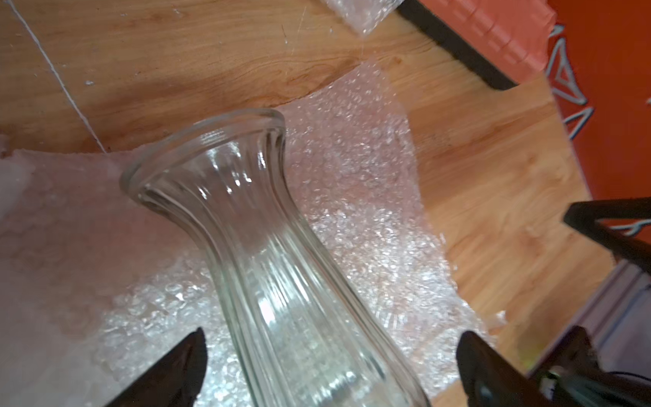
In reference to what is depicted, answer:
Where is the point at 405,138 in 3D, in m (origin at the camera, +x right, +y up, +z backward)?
(0.085, 0.065, -0.271)

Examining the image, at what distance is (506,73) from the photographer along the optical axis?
294 millimetres

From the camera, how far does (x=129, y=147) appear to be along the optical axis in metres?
0.186

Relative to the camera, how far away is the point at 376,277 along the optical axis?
242mm

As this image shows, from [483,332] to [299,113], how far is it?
292 millimetres

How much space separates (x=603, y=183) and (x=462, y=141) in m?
0.338

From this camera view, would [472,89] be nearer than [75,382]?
No

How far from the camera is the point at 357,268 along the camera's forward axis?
237mm

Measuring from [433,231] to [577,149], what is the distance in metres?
0.387

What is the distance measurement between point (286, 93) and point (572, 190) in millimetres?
428

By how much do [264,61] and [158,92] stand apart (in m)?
0.088

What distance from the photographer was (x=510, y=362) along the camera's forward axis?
0.958 feet

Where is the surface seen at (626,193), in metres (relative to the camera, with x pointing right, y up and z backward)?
(0.490, 0.015, -0.405)

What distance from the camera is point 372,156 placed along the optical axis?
25.4 centimetres

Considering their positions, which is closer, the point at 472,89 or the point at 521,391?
the point at 521,391

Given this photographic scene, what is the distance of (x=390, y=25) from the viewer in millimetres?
279

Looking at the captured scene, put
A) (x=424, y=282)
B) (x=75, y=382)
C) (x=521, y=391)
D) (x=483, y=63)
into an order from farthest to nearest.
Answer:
(x=483, y=63), (x=424, y=282), (x=75, y=382), (x=521, y=391)

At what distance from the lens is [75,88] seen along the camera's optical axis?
0.178 meters

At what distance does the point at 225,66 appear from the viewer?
21.4 centimetres

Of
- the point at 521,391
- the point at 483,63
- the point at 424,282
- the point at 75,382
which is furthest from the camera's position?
the point at 483,63

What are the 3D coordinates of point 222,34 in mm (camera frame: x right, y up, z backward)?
(-86, 133, -216)

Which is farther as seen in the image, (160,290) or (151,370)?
(160,290)

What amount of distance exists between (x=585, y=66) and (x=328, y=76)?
1.467 feet
